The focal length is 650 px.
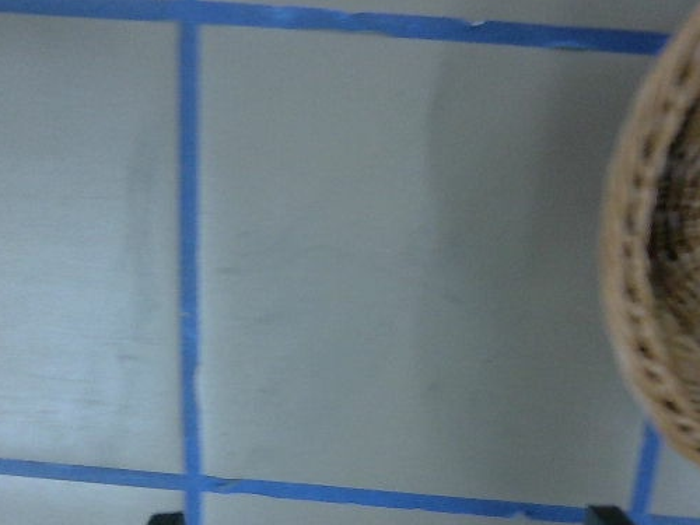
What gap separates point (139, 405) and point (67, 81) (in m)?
0.163

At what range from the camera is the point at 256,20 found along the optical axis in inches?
11.46

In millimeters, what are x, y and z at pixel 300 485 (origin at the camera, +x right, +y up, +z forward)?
(-26, -119, 340)

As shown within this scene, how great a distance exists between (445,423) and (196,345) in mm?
133

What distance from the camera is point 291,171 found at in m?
0.305

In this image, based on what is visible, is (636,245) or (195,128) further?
(195,128)

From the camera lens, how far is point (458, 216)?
30.7 centimetres

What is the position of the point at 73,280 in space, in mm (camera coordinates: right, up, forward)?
(-137, -9, 319)

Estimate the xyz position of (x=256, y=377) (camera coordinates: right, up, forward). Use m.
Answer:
(-0.047, -0.059, 0.327)

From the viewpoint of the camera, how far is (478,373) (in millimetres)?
323

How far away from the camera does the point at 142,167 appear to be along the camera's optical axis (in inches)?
12.05

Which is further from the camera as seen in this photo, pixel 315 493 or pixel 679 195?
pixel 315 493

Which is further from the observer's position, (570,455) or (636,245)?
(570,455)

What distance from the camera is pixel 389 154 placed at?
0.302 m

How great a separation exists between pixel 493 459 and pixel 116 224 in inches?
8.81

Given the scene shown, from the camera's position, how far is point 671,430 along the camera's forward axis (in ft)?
0.827

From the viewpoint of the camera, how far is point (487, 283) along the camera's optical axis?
31.3cm

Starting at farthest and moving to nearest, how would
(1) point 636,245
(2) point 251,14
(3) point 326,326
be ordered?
(3) point 326,326 > (2) point 251,14 > (1) point 636,245

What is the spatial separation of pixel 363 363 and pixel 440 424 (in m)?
0.052

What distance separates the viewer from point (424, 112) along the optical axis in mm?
297

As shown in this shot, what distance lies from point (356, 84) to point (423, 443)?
0.181 m

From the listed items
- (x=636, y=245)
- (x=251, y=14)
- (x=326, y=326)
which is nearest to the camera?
(x=636, y=245)

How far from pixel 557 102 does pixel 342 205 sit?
10.7 cm
